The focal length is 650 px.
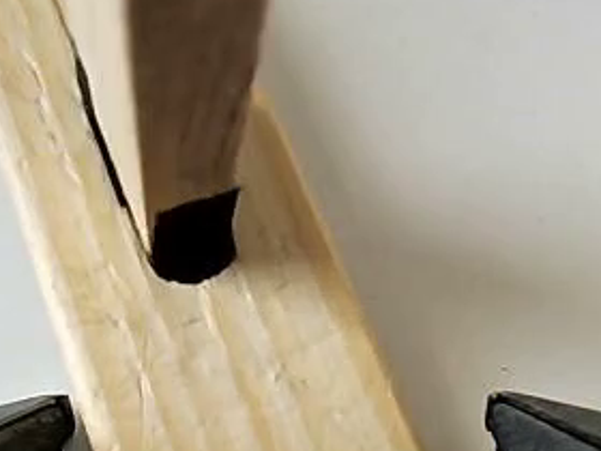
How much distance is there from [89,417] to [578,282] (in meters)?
0.092

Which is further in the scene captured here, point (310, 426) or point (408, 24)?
point (408, 24)

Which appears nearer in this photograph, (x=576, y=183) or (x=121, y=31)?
(x=121, y=31)

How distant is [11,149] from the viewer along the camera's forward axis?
9.9 cm

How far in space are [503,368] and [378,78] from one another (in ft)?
0.197

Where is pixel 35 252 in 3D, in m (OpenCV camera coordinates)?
(-0.038, 0.004, 0.092)

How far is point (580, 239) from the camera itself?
130 millimetres

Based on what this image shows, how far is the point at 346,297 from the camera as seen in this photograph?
0.094m

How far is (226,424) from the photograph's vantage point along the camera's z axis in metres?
0.084

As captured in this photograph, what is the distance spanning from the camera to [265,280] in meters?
0.093

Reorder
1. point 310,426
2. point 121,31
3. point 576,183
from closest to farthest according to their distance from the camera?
1. point 121,31
2. point 310,426
3. point 576,183

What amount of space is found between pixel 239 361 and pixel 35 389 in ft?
0.123

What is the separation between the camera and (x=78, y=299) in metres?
0.089

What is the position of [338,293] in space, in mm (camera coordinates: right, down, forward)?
(5, 10, 94)

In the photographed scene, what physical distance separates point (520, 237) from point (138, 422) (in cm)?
8.0

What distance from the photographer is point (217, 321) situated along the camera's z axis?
90 millimetres

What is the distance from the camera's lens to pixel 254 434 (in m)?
0.084

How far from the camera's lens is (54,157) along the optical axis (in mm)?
99

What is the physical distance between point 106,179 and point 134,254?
0.041ft

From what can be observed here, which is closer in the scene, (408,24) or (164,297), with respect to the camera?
(164,297)

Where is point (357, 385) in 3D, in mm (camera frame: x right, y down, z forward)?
(8, 22, 88)

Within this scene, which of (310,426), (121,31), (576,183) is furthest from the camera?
(576,183)

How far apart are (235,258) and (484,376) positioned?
0.167 ft
